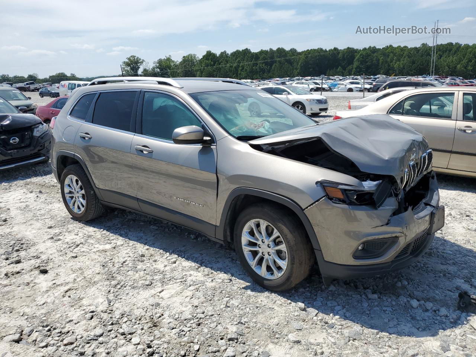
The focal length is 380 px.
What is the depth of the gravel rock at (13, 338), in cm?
294.3
